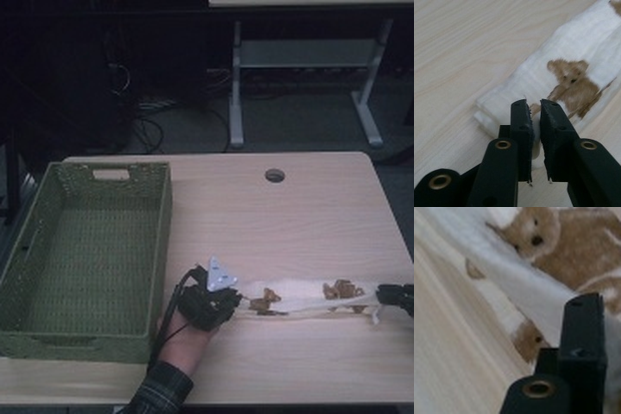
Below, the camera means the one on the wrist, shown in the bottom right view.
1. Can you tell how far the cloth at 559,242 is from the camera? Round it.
Maybe 16cm.
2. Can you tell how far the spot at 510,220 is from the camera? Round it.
Maybe 17cm.
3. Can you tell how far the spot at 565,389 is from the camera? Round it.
Maybe 7cm.
